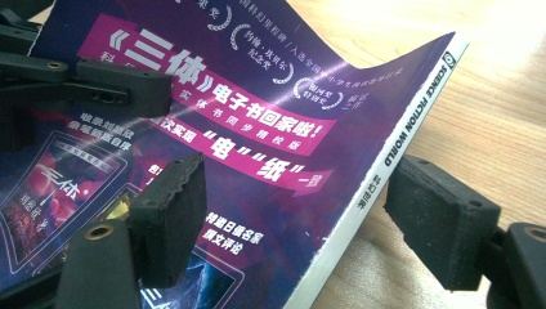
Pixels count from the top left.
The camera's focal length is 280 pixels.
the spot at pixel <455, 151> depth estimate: 12.7 cm
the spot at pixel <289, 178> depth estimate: 12.6 cm
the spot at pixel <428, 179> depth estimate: 7.0 cm
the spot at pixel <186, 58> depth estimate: 14.3 cm
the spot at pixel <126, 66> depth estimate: 13.4 cm
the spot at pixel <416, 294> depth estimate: 10.0 cm
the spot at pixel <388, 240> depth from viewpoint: 11.2 cm
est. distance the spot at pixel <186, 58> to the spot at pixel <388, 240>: 12.7 cm
